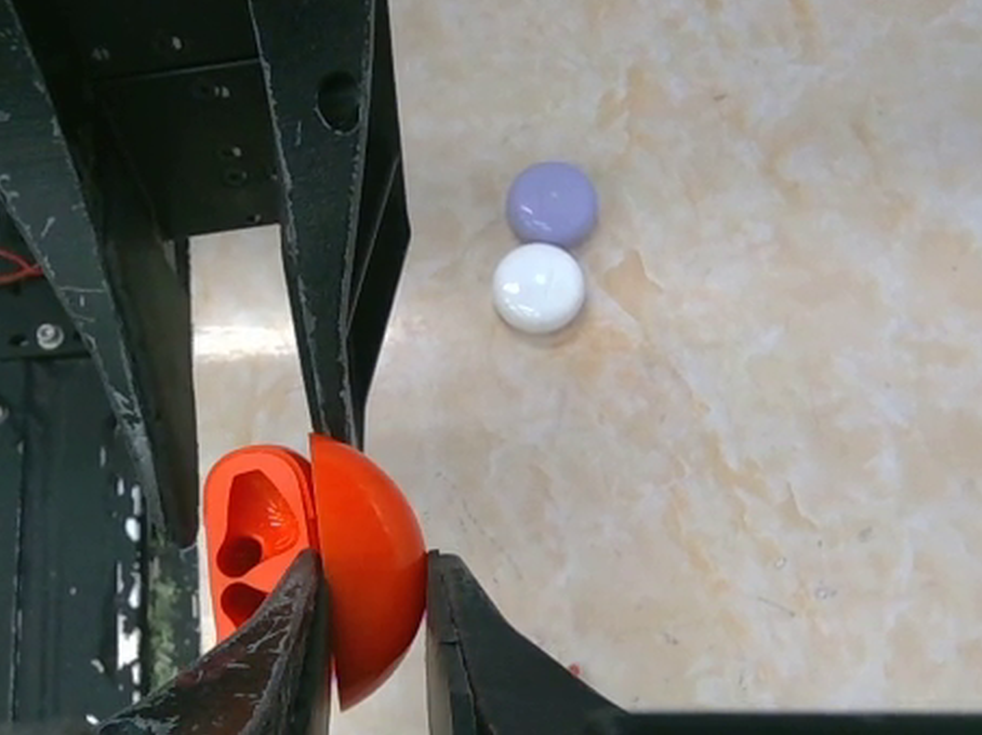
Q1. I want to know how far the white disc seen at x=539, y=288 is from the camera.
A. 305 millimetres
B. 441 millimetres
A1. B. 441 millimetres

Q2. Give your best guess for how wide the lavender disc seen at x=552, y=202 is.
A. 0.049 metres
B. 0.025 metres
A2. A. 0.049 metres

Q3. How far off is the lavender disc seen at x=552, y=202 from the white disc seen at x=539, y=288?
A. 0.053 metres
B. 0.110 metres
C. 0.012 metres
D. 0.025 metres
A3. A. 0.053 metres

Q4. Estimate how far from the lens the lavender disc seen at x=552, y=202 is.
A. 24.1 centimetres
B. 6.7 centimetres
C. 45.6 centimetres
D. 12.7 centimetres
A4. C. 45.6 centimetres

